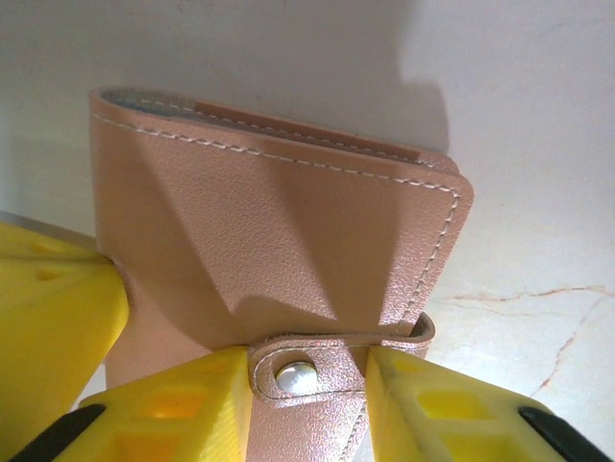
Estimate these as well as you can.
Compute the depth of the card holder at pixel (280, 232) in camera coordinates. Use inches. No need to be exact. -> Close to 3in.
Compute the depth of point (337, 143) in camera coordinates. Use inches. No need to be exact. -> Close to 3in.
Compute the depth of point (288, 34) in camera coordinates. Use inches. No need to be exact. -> Close to 3in.
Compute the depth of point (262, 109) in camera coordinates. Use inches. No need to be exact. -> Close to 3in.
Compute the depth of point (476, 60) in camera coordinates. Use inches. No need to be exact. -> Close to 3in.
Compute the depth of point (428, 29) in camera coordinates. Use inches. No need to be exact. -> Close to 3in.
